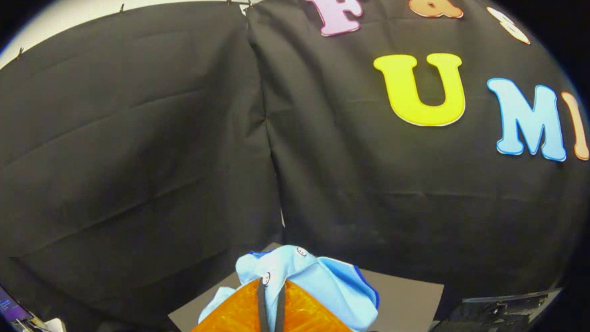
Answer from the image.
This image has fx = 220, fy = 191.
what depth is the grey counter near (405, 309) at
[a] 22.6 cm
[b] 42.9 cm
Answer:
[a]
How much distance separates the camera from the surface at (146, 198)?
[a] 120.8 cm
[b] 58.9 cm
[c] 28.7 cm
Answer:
[b]
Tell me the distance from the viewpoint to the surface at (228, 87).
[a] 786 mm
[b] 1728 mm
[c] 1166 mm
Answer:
[a]
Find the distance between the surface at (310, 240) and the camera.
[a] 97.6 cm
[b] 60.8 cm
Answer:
[a]
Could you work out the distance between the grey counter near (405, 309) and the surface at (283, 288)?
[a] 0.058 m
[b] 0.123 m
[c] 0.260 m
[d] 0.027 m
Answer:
[c]
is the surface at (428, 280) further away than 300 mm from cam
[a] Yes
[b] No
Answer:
[a]
